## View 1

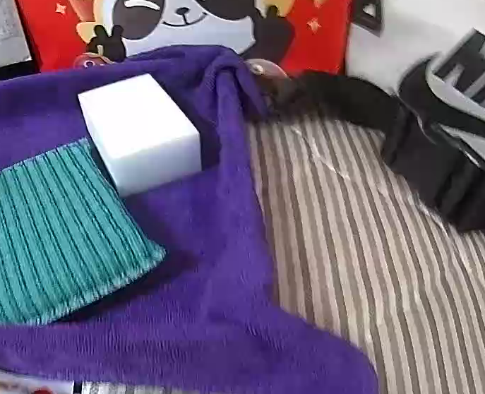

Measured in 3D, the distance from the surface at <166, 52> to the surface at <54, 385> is 22.3 cm.
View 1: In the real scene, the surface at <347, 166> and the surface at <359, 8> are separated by 11.2 cm, point to point.
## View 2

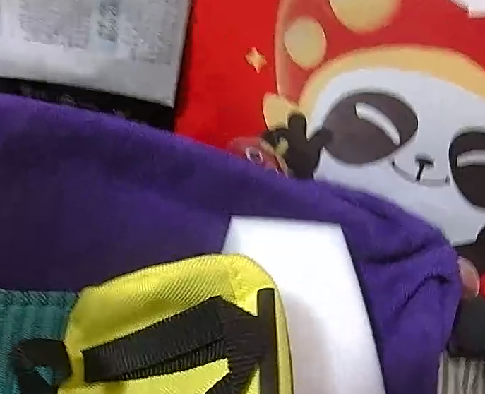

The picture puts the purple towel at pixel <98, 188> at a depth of 20.6 cm.
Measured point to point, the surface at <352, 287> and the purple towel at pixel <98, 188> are 12.7 cm apart.
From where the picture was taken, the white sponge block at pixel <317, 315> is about 15.4 cm away.
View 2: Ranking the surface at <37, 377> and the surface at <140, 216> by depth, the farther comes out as the surface at <140, 216>.
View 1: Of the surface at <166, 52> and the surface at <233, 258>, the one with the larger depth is the surface at <166, 52>.
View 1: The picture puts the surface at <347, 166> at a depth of 27.4 cm.
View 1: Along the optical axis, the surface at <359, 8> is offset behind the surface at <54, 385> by 11.3 cm.
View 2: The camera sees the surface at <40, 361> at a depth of 10.9 cm.
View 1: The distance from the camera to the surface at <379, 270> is 21.9 cm.
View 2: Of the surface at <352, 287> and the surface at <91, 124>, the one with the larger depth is the surface at <91, 124>.
